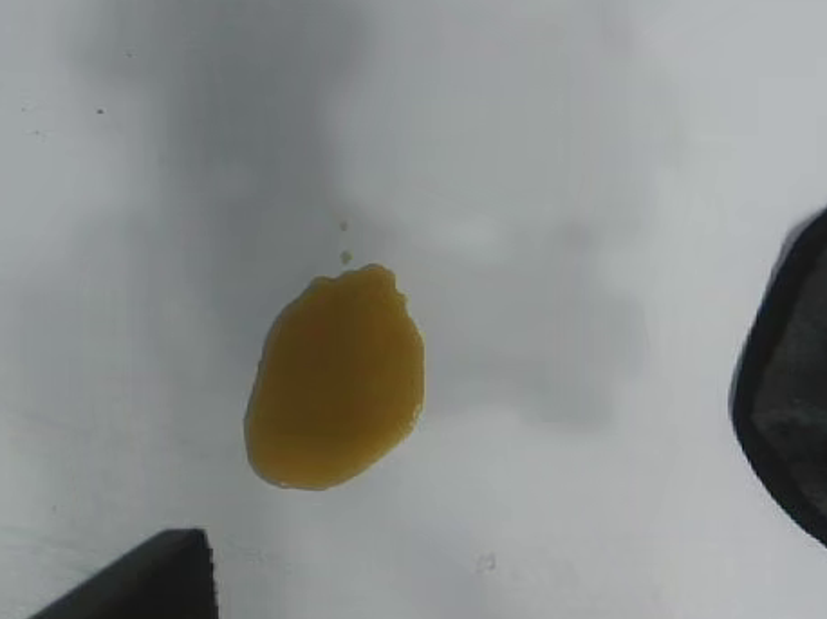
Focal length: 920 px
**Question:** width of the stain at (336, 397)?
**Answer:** About 5.1 cm across.

